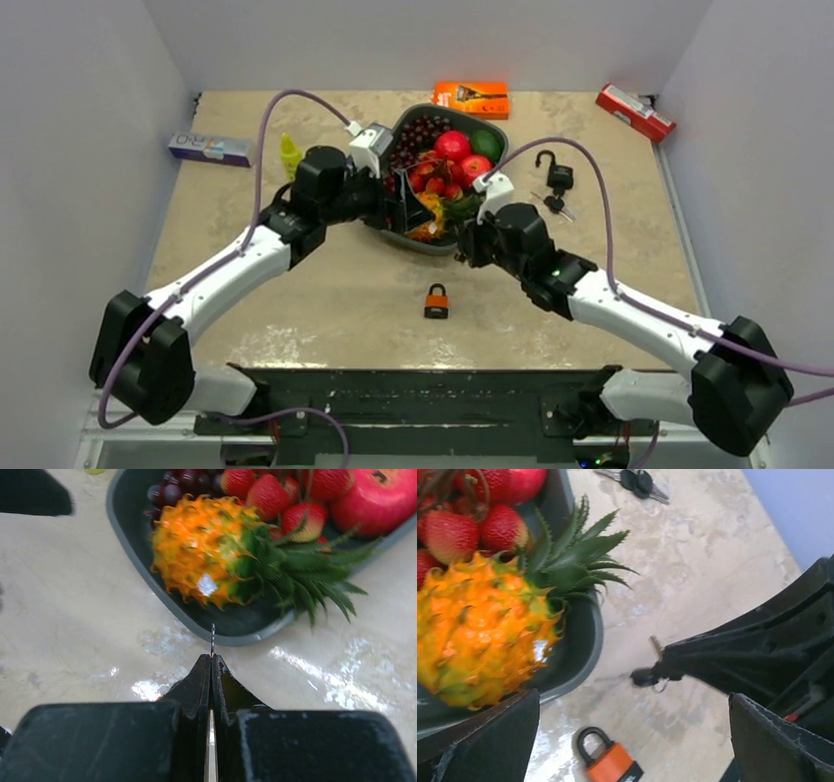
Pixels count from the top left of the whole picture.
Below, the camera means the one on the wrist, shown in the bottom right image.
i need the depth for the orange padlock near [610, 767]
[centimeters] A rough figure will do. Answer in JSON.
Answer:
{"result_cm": 32}
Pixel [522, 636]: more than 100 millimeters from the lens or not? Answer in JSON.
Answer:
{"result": true}
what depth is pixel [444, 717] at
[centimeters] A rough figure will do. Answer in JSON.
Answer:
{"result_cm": 26}
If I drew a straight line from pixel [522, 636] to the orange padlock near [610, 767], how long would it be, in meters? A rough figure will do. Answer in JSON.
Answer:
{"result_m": 0.16}
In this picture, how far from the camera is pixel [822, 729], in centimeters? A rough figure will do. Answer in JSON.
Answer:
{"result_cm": 46}
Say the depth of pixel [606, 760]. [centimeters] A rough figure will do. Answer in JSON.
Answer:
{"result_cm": 32}
